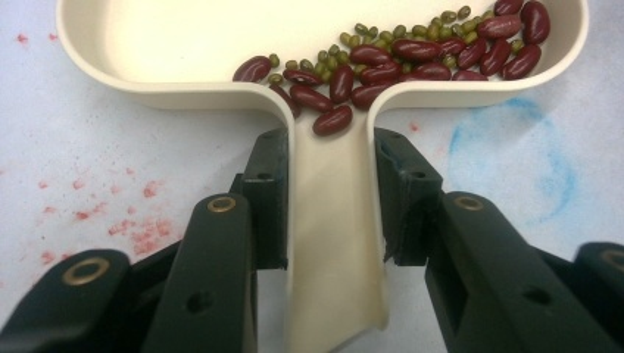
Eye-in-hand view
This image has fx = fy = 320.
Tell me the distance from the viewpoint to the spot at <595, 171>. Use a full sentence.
The camera sees the spot at <595, 171> at a depth of 11.5cm.
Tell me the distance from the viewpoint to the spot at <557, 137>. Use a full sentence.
The camera sees the spot at <557, 137> at a depth of 11.7cm.
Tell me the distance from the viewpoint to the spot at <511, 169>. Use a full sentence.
The camera sees the spot at <511, 169> at a depth of 11.5cm.
